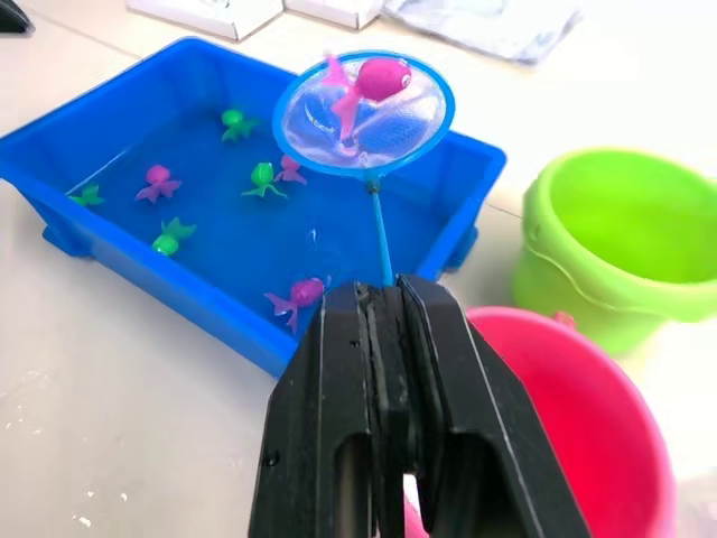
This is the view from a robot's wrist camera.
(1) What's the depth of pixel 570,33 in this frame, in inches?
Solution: around 21.5 inches
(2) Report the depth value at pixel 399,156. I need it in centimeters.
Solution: around 17.9 centimeters
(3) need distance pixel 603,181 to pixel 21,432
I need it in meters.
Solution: around 0.368 meters
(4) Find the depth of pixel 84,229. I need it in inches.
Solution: around 10.5 inches
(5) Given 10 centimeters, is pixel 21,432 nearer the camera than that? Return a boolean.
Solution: false
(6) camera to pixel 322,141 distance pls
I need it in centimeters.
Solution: around 18.7 centimeters
